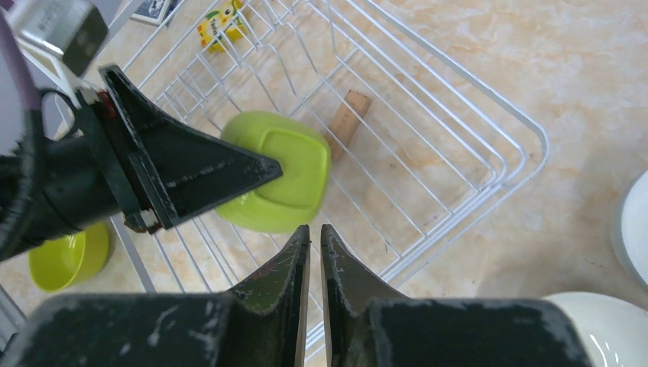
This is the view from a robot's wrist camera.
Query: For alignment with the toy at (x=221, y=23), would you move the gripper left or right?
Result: left
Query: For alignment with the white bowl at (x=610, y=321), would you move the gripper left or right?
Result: right
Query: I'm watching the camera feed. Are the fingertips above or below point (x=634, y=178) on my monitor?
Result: below
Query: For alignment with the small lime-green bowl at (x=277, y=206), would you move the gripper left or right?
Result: left
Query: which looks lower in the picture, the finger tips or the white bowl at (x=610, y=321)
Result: the white bowl at (x=610, y=321)
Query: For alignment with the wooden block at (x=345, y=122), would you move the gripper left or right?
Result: right
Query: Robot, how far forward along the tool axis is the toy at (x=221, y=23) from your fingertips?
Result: 37.4 centimeters
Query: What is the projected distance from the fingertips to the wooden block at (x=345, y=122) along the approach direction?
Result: 19.9 centimeters
